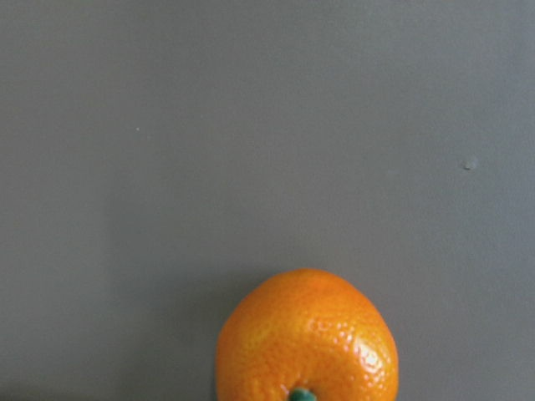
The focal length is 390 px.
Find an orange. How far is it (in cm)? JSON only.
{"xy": [305, 338], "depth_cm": 13.2}
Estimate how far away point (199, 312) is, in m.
0.190
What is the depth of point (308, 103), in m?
0.182
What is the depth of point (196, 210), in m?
0.188
